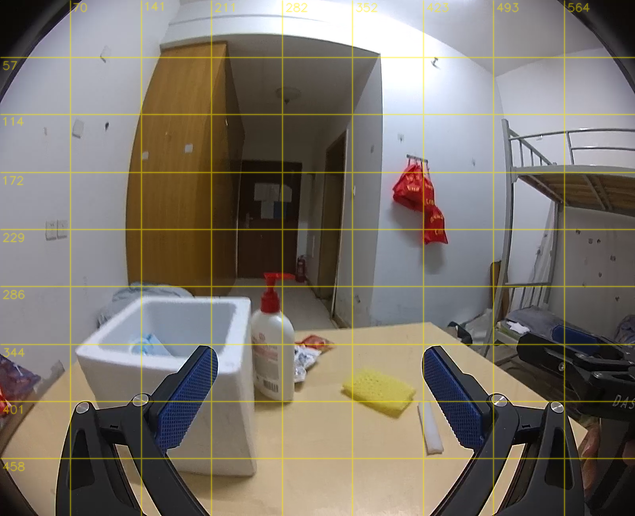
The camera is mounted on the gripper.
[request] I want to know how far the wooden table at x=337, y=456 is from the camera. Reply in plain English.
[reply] Estimated at 24.5 centimeters.
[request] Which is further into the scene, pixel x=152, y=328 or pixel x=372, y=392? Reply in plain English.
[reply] Pixel x=372, y=392 is farther.
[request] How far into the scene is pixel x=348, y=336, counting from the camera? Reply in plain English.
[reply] Depth: 59.5 centimeters.
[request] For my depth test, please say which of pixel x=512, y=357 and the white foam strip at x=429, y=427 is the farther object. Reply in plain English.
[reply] Pixel x=512, y=357, I'd say.
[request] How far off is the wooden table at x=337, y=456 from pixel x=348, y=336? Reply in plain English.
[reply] About 36.1 centimeters.
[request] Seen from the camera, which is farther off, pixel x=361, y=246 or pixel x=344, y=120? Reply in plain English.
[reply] Pixel x=344, y=120.
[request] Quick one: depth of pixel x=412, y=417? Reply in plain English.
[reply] 31.2 centimeters or so.
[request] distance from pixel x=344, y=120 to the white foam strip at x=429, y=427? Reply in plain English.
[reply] Best guess: 281.7 centimeters.
